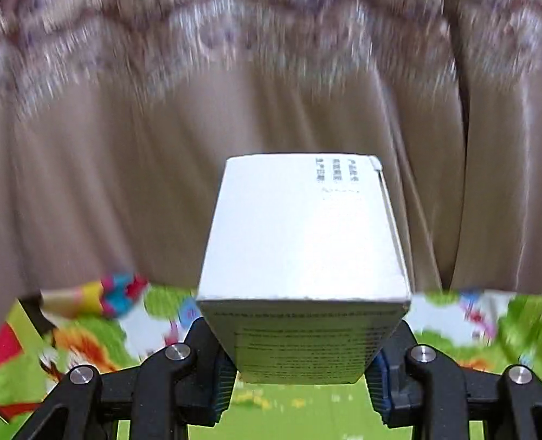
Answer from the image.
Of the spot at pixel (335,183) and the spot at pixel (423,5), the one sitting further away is the spot at pixel (423,5).
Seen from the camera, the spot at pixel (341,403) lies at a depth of 0.407 meters.
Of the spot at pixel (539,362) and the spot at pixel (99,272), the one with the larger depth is the spot at pixel (99,272).
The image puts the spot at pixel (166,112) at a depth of 0.530 meters.
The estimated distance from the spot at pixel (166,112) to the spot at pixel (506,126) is 0.600 meters.
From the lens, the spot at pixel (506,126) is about 0.468 meters away.
